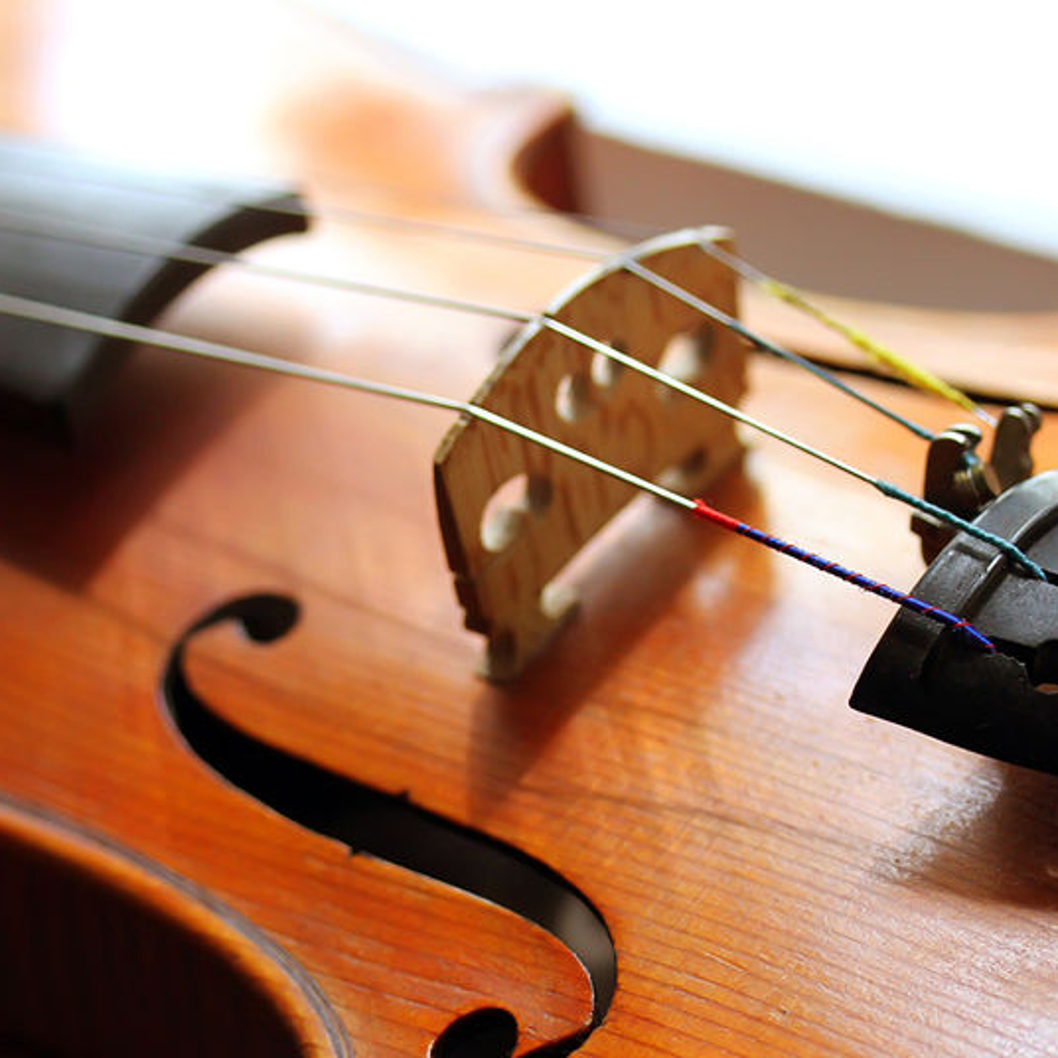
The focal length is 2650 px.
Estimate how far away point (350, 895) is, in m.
0.230
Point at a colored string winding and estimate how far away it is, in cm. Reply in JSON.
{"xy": [847, 575], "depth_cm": 21.6}
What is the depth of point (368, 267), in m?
0.314
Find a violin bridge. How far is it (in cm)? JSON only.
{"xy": [595, 417], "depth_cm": 24.8}
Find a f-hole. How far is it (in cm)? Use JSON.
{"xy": [401, 847], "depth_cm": 23.4}
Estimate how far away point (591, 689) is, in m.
0.242
